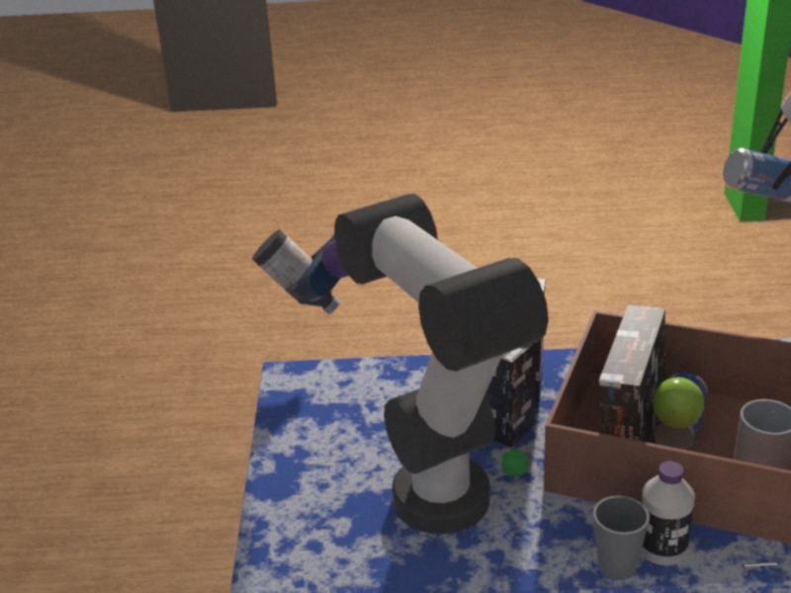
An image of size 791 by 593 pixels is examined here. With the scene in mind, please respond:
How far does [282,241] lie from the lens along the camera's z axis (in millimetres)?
1854

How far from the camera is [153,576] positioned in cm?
257.4

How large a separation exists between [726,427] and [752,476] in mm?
245

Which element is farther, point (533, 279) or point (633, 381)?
point (633, 381)

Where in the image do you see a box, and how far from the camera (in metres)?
(634,375), 1.597 metres

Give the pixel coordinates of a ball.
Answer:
(514, 463)

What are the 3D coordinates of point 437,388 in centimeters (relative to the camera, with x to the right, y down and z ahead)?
(5.2, 11.5, 143.2)

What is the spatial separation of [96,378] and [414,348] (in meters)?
0.90

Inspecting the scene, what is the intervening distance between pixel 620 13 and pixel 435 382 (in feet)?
14.78

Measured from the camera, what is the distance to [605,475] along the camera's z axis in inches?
62.56

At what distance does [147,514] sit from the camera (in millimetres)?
2745

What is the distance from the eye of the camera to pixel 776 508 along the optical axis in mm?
1513

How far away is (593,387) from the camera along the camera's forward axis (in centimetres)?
183.7

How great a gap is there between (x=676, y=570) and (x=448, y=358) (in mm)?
456

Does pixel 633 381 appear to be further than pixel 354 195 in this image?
No

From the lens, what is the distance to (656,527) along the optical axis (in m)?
1.49

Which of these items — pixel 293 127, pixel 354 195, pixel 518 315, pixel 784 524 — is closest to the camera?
pixel 518 315

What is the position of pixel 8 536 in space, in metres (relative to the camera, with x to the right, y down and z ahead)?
(-0.908, 0.563, 2.704)

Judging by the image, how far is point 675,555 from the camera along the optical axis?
1.51m
